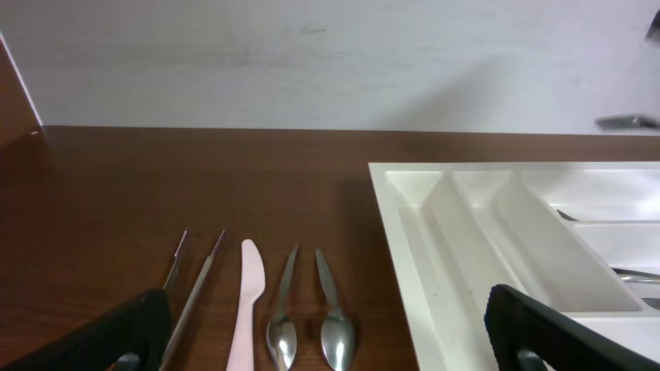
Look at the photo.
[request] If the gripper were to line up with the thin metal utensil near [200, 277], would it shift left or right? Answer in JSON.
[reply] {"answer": "left"}
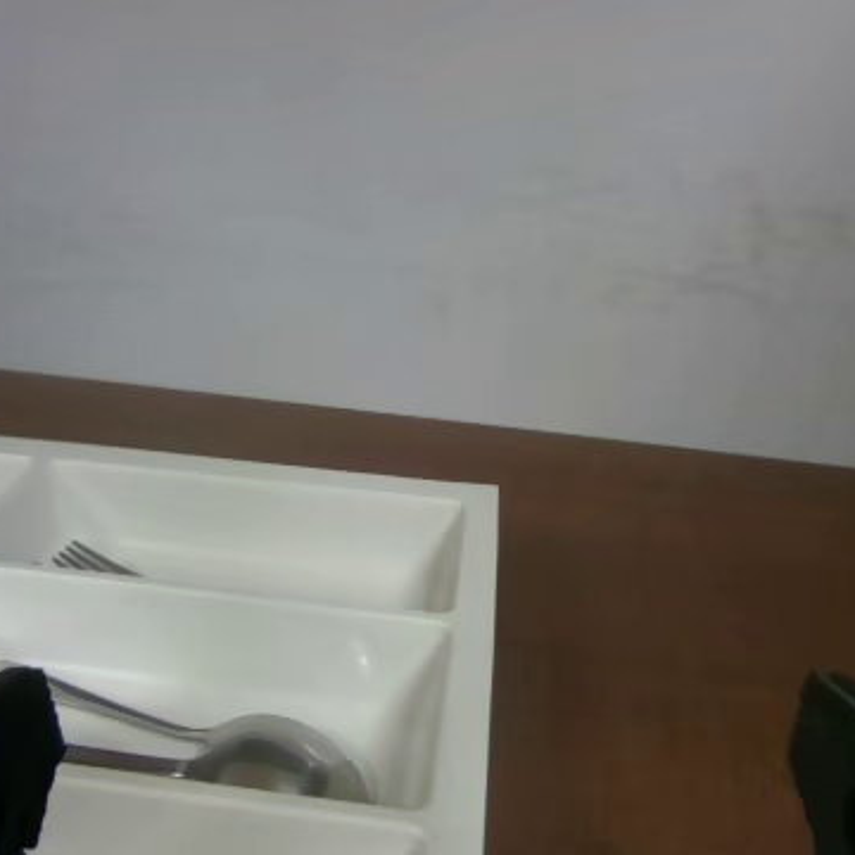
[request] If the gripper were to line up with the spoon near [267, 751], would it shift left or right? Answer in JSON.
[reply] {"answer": "left"}
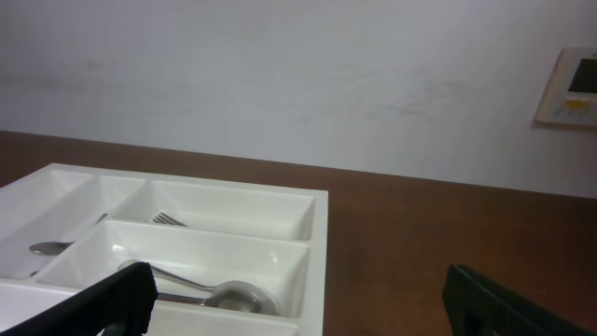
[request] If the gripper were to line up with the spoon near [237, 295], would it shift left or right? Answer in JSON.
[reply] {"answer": "left"}
